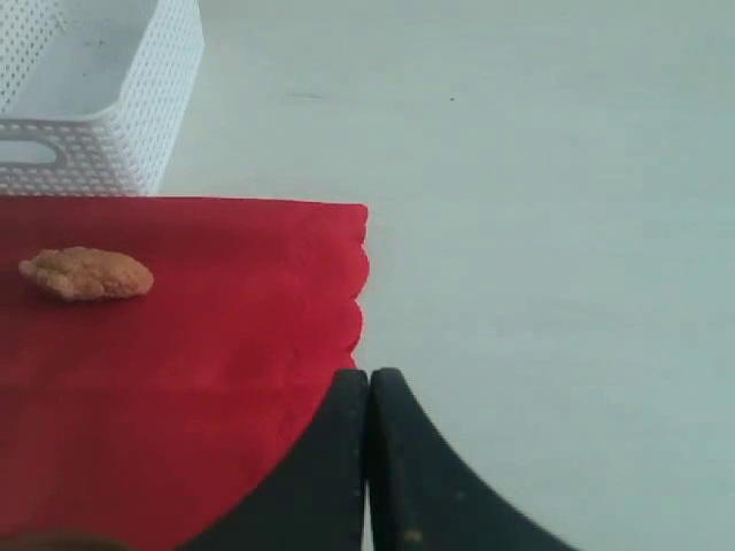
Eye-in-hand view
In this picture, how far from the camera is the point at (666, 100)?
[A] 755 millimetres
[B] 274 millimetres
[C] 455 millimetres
C
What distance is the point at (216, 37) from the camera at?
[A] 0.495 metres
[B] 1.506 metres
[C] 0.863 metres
A
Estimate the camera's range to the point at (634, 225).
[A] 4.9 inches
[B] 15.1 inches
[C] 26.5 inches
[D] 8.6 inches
B
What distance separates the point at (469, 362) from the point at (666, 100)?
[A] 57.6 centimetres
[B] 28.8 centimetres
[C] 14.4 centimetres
B
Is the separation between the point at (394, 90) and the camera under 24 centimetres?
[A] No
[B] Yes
A
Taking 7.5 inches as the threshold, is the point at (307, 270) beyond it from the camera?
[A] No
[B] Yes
B
